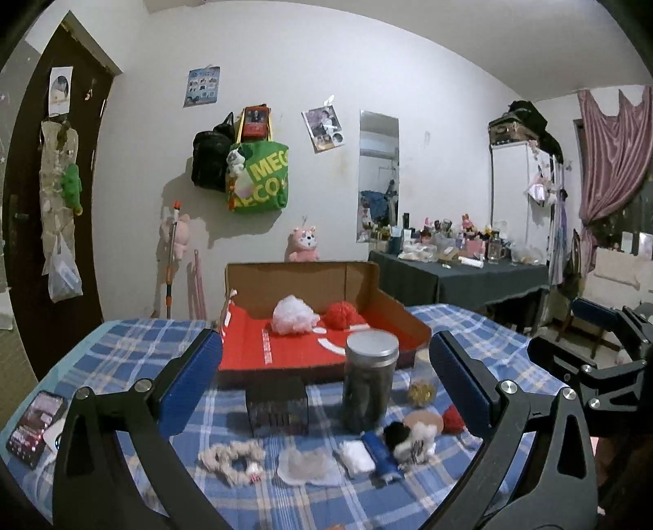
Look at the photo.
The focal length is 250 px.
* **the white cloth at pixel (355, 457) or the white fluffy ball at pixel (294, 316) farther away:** The white fluffy ball.
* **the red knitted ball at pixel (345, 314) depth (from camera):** 538 millimetres.
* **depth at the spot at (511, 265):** 1274 millimetres.
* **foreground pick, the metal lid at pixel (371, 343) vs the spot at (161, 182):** The metal lid at pixel (371, 343).
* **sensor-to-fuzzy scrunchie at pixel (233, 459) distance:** 181 millimetres.
